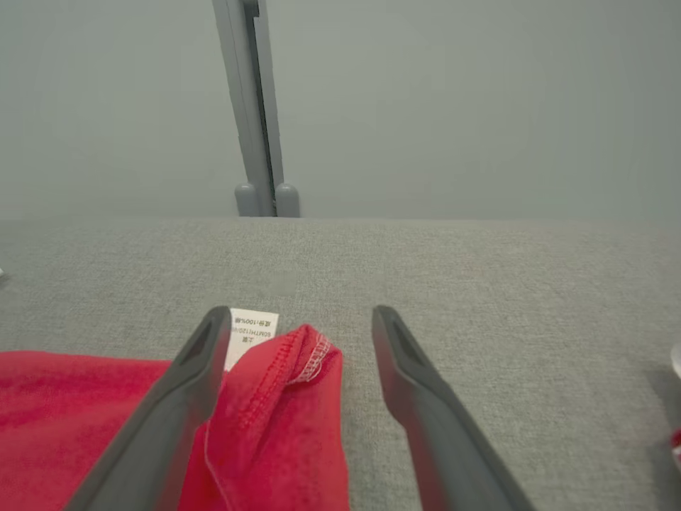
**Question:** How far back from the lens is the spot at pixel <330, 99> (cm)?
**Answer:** 49.9 cm

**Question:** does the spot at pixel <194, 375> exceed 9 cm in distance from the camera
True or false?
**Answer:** false

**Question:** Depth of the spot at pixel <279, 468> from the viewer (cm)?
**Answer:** 12.0 cm

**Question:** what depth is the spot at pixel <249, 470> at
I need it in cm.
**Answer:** 11.7 cm

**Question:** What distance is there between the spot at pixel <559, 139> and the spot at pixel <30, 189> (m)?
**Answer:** 0.878 m

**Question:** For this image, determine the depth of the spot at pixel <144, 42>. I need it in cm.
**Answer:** 46.2 cm

